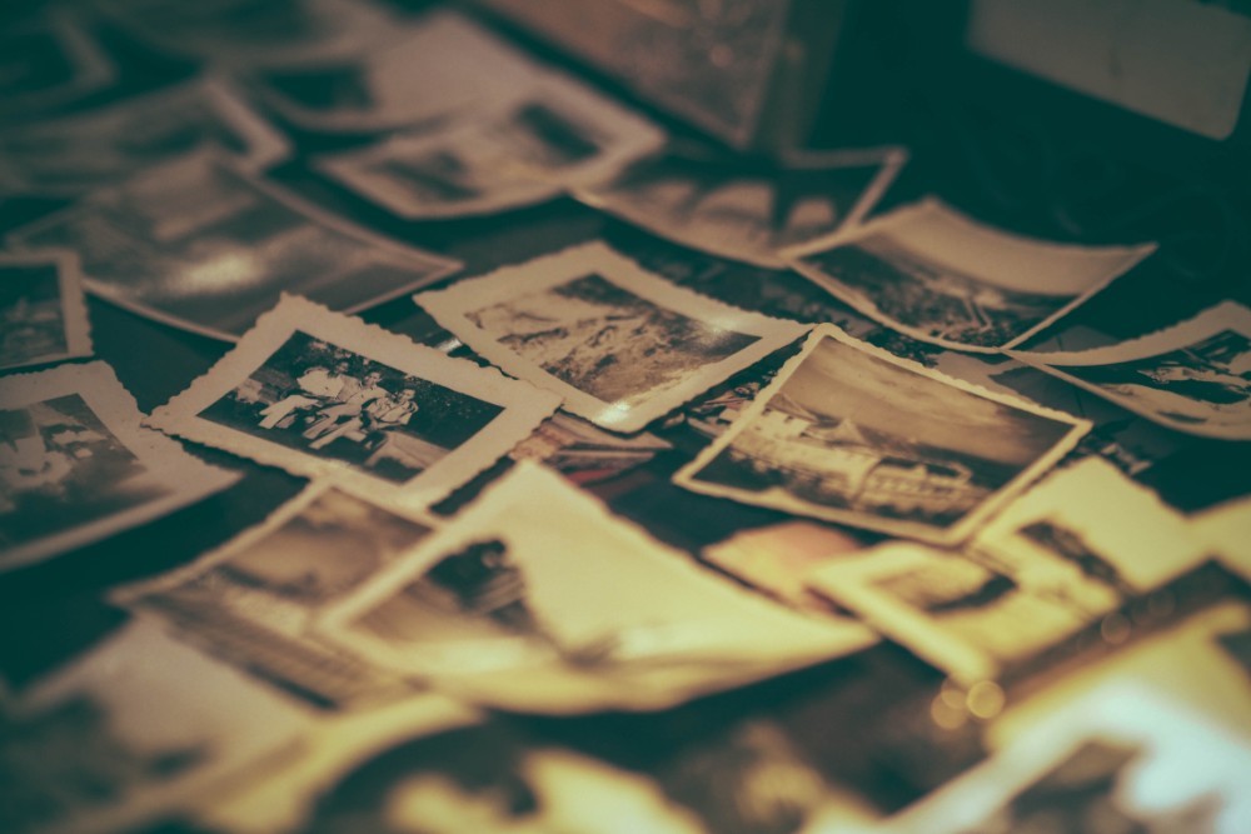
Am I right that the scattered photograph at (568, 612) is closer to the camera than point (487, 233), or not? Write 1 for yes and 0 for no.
1
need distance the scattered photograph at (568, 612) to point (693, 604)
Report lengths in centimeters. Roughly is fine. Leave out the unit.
2
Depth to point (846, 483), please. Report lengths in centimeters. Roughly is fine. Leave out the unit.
30
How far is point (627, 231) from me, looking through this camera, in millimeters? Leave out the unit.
397
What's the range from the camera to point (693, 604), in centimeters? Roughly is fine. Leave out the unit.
27
